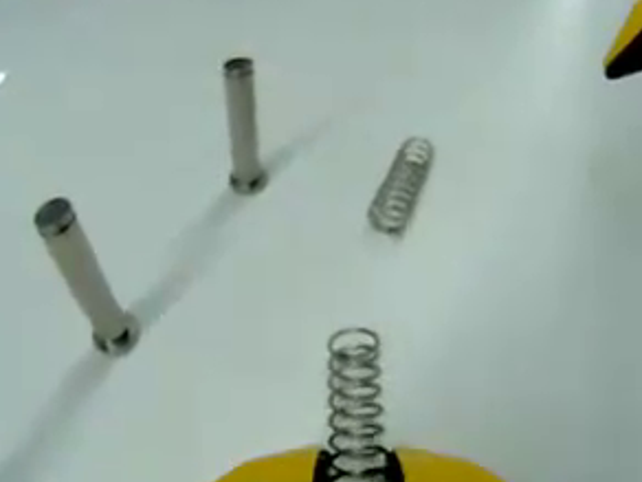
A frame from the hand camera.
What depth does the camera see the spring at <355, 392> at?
~13.6cm
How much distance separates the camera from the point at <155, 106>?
~25.1cm
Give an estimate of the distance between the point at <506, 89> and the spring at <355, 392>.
~23.3cm
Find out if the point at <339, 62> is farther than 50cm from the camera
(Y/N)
N
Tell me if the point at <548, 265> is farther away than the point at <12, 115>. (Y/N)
N
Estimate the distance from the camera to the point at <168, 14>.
~36.9cm
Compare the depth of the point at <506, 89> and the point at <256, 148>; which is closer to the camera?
The point at <256, 148>
